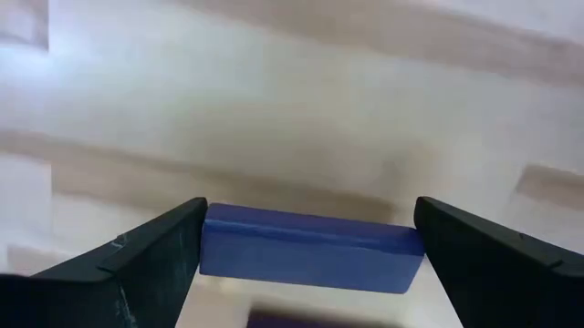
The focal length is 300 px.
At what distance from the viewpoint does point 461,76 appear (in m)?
0.108

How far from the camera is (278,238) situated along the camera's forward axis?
9.6 centimetres

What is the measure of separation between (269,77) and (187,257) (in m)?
0.068

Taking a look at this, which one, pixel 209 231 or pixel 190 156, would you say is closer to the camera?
pixel 209 231

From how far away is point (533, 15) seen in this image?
0.101 metres

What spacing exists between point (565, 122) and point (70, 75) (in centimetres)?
18.9

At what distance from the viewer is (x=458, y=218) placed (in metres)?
0.086

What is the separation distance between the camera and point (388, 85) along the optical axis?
0.360ft

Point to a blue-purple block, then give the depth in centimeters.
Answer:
[310, 250], 9.8 centimeters

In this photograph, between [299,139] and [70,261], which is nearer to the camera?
[70,261]

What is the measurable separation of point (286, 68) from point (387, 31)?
3.8 cm

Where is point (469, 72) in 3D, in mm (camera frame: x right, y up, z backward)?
(65, 33, -107)

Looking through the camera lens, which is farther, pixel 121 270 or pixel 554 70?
pixel 554 70

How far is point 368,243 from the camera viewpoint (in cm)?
9.9

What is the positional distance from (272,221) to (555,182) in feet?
0.381

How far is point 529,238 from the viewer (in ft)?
0.244

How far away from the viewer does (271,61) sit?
10.8 cm

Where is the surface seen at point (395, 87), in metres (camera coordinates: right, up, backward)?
(0.039, 0.028, -0.110)
